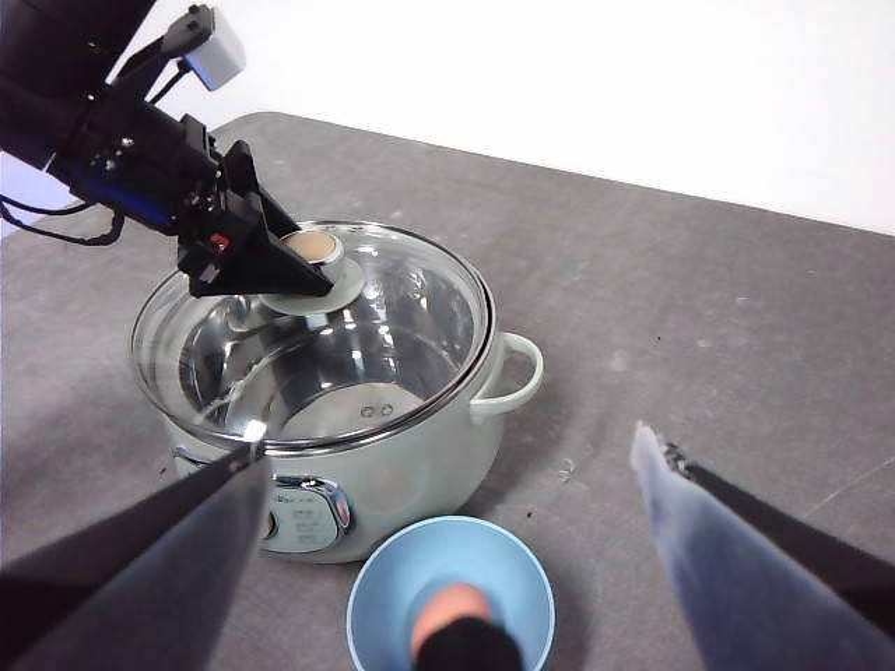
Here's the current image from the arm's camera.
Query: Given the lid, is the egg down or up from it in the picture?
Options: down | up
Result: down
Query: Tell me: does a rightward step of the gripper take it away from the lid?
Options: Yes | No
Result: Yes
Query: Hey, can you tell me whether the pot at (418, 460) is to the left of the gripper?
Options: Yes | No
Result: Yes
